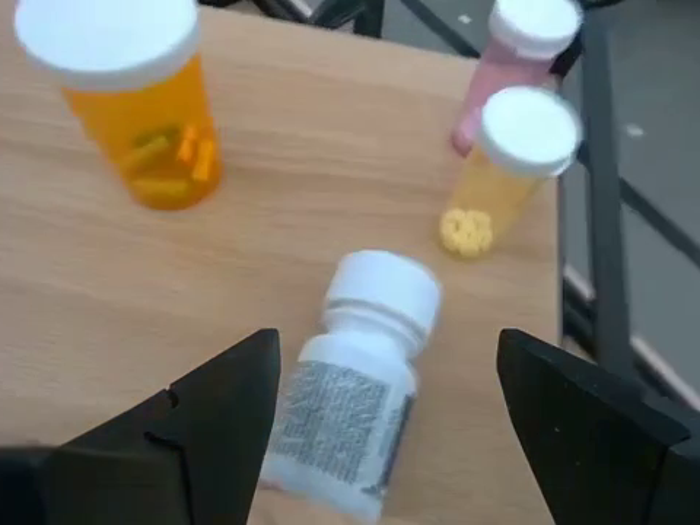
[request] You're looking through the wrist camera. How would you move to aim straight at the orange vial at (522, 152)? A rough figure will do.
[reply] 34 mm right and 40 mm up
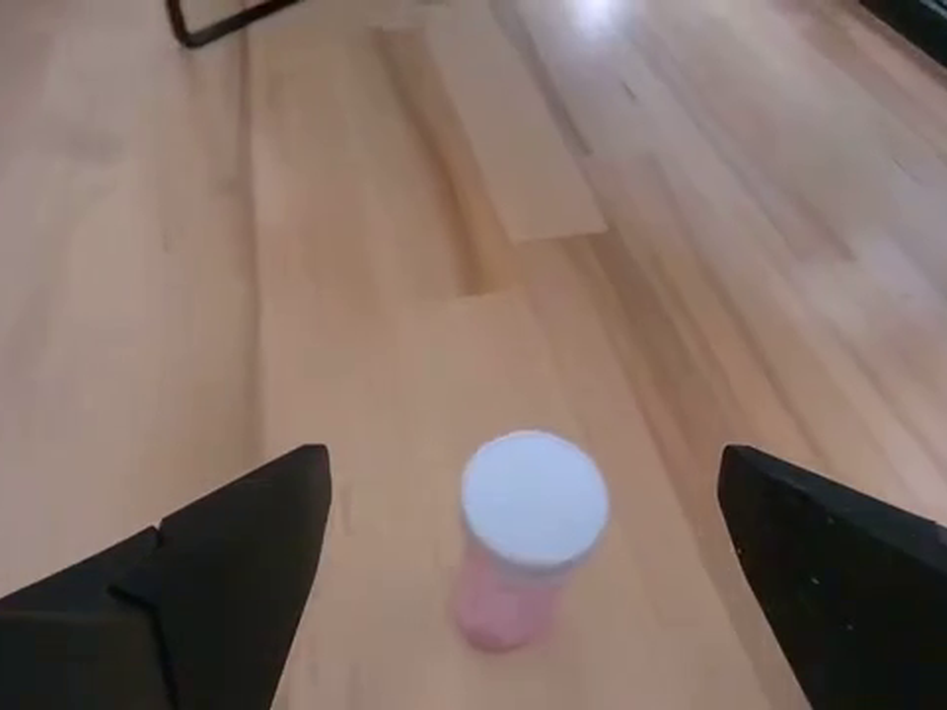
[request] You're looking through the wrist camera. How would you move to aim straight at the pink white-capped vial at (531, 490)? A rough figure will do.
[reply] 0 mm left and 5 mm down
